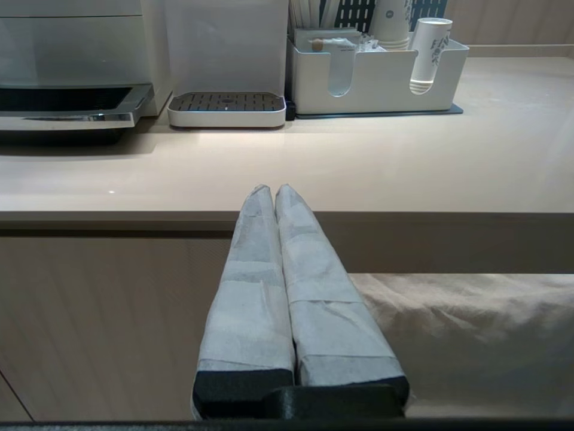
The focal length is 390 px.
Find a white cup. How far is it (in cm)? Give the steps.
Position in the image: (390, 26)
Edge pixels: (371, 25), (409, 25)
Apparent span = 409 - 371 = 38 px
Physical span ≈ 6.2 cm
Distance from the camera = focal length · physical span / apparent span = 390 · 6.2 / 38 = 63.6 cm
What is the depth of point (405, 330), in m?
0.734
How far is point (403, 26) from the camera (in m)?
0.645
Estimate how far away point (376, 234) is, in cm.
45.1
